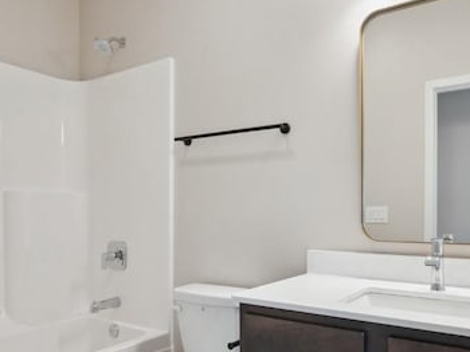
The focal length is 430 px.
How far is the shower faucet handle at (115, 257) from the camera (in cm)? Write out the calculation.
Opposite edges: (114, 240), (114, 270)
Physical size ≈ 17.4 cm
Size in pixels = 270 − 240 = 30 px
Depth = focal length × physical size ÷ size in pixels = 430 × 17.4 ÷ 30 = 249.4 cm
